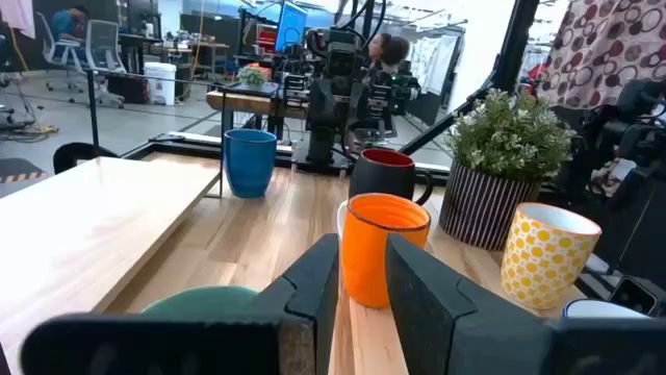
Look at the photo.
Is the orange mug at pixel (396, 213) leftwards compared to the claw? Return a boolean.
false
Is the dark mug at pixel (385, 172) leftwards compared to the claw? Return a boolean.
false
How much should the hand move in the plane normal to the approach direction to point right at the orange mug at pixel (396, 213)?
It's 59 mm right and 100 mm down.
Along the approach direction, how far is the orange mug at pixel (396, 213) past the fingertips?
Close to 256 mm.
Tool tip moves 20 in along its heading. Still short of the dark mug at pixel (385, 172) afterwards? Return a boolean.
false
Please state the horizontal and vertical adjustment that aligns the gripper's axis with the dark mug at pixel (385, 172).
It's 61 mm right and 87 mm down.
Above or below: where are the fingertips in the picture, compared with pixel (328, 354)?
The fingertips appear above pixel (328, 354) in the picture.
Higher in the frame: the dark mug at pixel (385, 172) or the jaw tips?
In the frame, the dark mug at pixel (385, 172) appears higher than the jaw tips.
